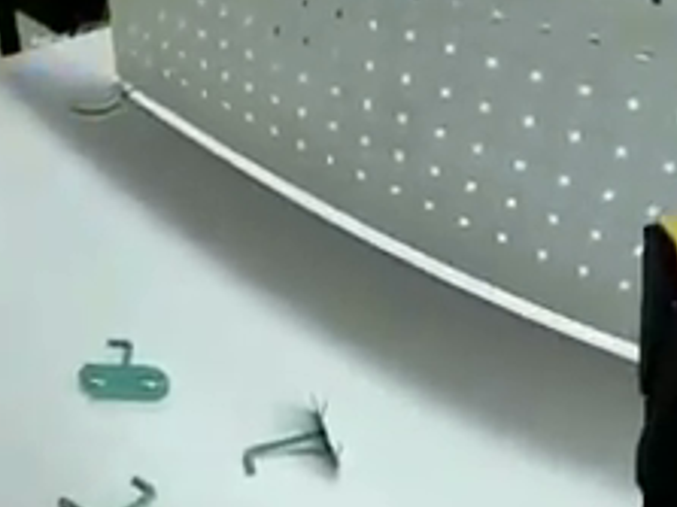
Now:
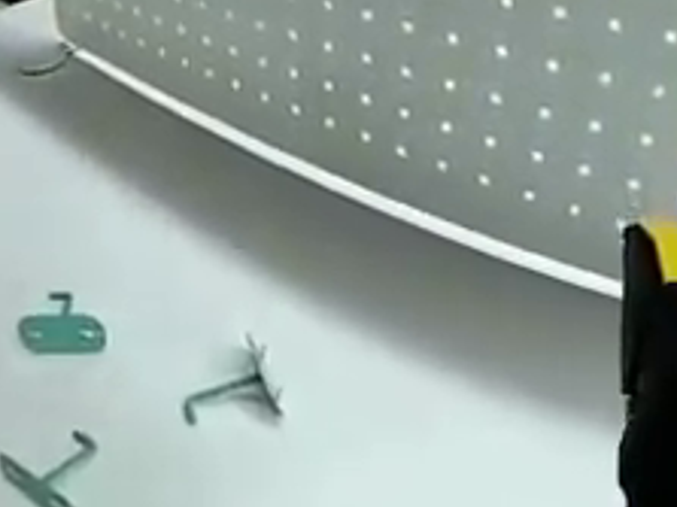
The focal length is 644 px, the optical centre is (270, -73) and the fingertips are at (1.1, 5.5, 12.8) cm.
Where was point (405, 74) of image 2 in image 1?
[438, 135]
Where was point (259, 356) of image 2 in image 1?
[320, 413]
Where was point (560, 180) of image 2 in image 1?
[572, 241]
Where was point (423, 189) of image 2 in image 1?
[451, 246]
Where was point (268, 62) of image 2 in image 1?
[308, 113]
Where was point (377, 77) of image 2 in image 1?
[412, 136]
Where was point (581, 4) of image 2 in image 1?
[605, 84]
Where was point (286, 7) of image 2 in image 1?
[330, 64]
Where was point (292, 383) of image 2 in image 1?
[349, 441]
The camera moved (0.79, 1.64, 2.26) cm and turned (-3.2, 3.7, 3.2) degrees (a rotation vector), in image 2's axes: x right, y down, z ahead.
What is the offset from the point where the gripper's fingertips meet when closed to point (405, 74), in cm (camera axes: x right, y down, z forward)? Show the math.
In image 1: (438, 135)
Lens distortion: too large to triangulate
Depth ≈ 32.5 cm
Right of the camera ≈ 7.1 cm
Down from the camera ≈ 7.7 cm
From the fingertips = (right, down, depth) - fingertips = (7.1, 7.7, 32.5) - (1.1, 5.5, 12.8) = (6.0, 2.2, 19.7) cm
If I closed now, would that point be between the fingertips? no
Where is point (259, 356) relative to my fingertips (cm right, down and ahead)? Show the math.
In image 1: (320, 413)
Lens distortion: too large to triangulate
Depth ≈ 24.9 cm
Right of the camera ≈ -0.5 cm
Down from the camera ≈ 19.8 cm
From the fingertips = (right, down, depth) - fingertips = (-0.5, 19.8, 24.9) - (1.1, 5.5, 12.8) = (-1.6, 14.3, 12.1) cm
If I closed now, would that point be between the fingertips? no
